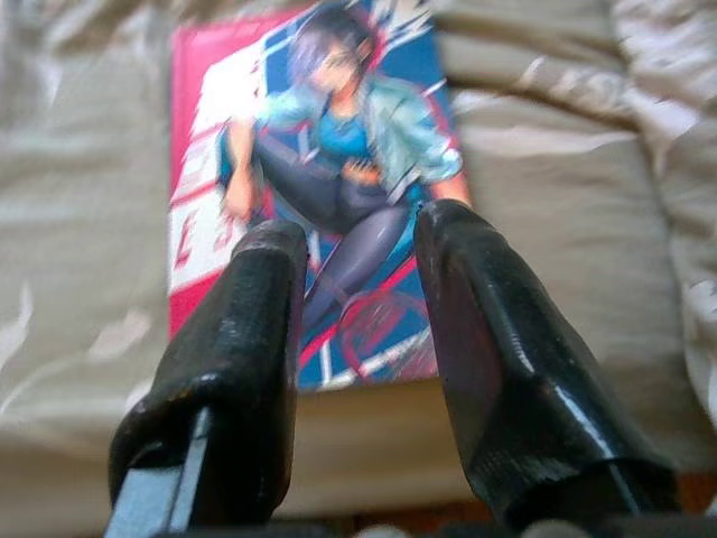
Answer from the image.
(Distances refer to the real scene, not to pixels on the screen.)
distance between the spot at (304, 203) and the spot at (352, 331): 66 millimetres
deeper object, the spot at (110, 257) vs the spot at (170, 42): the spot at (170, 42)
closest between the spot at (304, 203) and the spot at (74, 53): the spot at (304, 203)
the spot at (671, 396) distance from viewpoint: 198 millimetres
